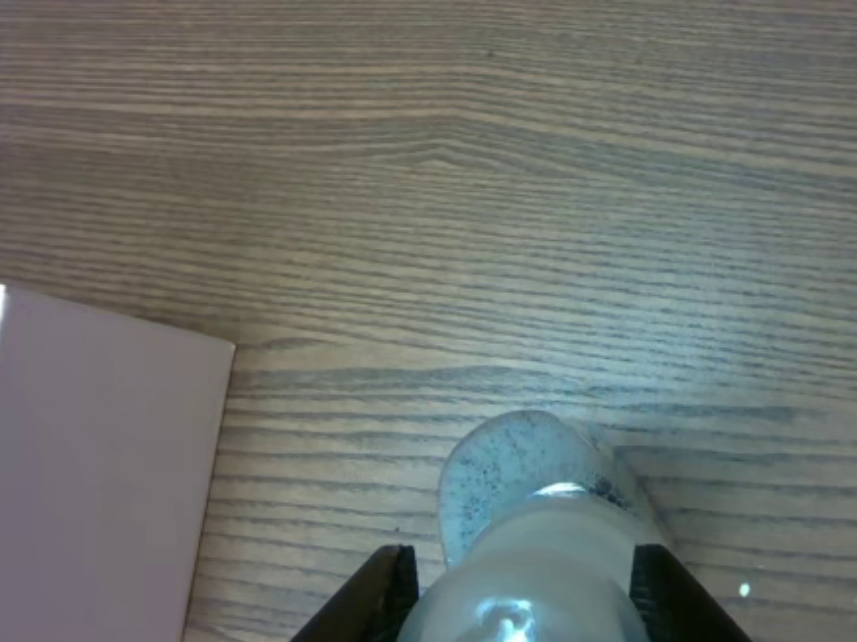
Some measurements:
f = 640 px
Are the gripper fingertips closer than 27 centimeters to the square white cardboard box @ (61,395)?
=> yep
